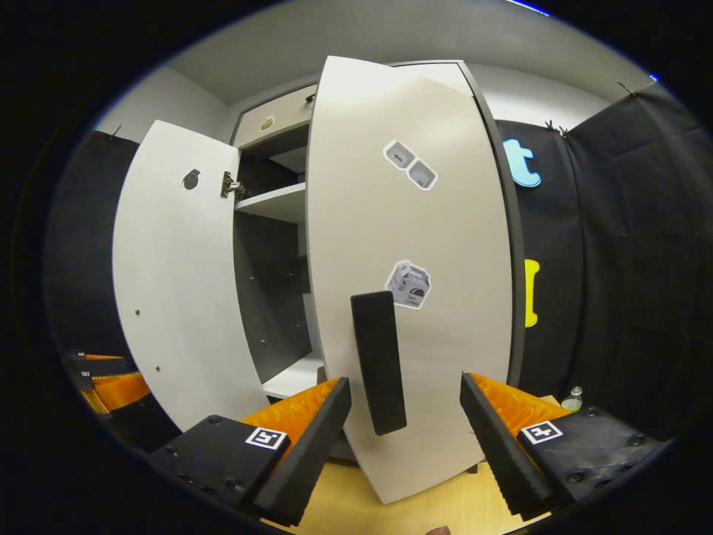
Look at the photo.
Query: Depth estimate for pixel [410, 151], please. [centimetres]
Result: 25.6 centimeters
Query: Estimate depth: pixel [495, 391]. [centimetres]
Result: 9.6 centimeters
Query: Could you estimate how far pixel [435, 104] is from the camera (centimetres)?
Result: 26.1 centimeters
Query: Is it the case that pixel [247, 381] lies farther from the camera than pixel [545, 221]? True or false?
Result: false
Query: What's the depth of pixel [279, 122] in this frame (centimetres)?
Result: 39.1 centimeters
Query: Judging from the image, how far is pixel [247, 381] from pixel [435, 104] (centimetres)?
Result: 65.4 centimeters
Query: Does pixel [584, 244] lie beyond 32 centimeters of the camera? True or false?
Result: true
